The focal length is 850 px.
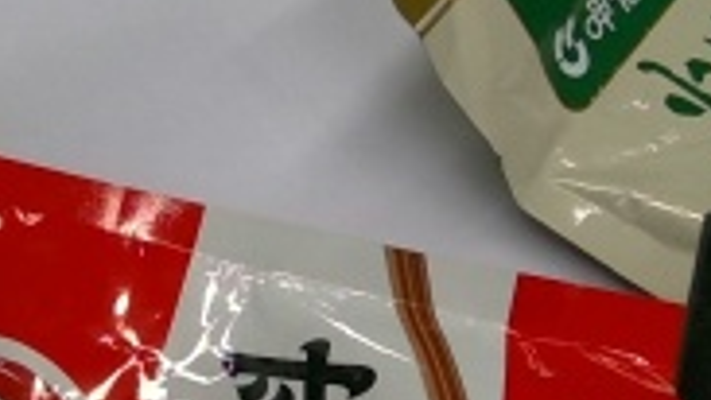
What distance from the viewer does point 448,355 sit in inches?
5.71

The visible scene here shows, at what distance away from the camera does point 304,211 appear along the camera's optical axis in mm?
171

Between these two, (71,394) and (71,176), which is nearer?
(71,394)

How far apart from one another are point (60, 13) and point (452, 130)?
9.4cm

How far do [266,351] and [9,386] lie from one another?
1.74 inches

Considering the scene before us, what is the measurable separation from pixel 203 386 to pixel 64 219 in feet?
0.139

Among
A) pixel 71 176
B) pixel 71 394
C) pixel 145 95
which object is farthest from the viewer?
pixel 145 95

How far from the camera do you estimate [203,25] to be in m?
0.194

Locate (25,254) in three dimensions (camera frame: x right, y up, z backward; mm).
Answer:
(-61, -10, -148)

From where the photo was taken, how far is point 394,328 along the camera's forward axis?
14.9 centimetres

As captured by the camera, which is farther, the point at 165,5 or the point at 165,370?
the point at 165,5

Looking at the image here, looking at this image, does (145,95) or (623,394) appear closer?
(623,394)

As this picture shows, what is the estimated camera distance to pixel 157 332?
0.146 meters

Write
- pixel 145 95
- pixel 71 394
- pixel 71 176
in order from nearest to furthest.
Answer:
pixel 71 394
pixel 71 176
pixel 145 95

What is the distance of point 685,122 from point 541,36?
1.42 inches

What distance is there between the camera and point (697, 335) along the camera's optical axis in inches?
3.86

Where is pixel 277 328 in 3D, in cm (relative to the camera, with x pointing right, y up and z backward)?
(-1.4, -2.3, -14.9)

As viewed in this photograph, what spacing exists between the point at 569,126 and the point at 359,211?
0.048m

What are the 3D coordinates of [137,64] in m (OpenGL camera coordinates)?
(-0.049, 0.031, -0.185)

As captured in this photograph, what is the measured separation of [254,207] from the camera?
170 mm

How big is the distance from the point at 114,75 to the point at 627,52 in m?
0.114

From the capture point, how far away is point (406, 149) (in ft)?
0.603

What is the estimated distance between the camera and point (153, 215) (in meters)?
0.158
